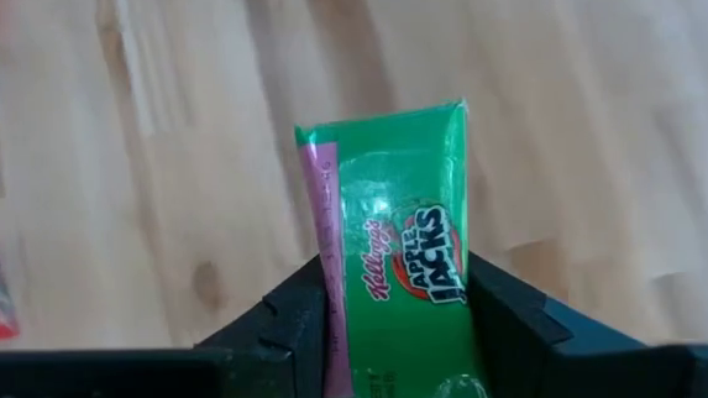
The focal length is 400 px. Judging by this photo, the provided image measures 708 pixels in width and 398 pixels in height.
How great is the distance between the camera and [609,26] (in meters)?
0.286

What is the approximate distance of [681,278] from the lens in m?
0.265

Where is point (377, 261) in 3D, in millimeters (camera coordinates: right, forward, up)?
(5, 83, -13)

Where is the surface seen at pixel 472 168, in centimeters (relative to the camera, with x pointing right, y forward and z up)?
(8.1, 27.3, 2.1)

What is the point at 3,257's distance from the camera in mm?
262

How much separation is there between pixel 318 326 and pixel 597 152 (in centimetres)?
27.2

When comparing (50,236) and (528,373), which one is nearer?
(528,373)

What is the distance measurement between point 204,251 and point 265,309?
0.211m

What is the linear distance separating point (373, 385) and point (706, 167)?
316mm

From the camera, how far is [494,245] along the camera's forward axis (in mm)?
267

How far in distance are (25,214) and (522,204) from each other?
333mm

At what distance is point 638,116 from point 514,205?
112 mm

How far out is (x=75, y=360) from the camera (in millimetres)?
35

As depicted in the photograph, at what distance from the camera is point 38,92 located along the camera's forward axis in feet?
0.906

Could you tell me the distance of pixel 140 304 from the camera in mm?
260

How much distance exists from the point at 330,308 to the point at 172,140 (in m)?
0.232

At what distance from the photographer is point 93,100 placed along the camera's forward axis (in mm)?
276

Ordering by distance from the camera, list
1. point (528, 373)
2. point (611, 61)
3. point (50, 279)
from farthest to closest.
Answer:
point (611, 61)
point (50, 279)
point (528, 373)

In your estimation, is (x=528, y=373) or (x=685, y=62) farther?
(x=685, y=62)

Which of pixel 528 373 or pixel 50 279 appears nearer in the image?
pixel 528 373

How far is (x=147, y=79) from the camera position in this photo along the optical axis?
0.912ft

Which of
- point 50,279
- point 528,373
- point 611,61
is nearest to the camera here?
point 528,373

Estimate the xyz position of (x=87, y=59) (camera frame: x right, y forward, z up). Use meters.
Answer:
(-0.187, 0.279, 0.098)
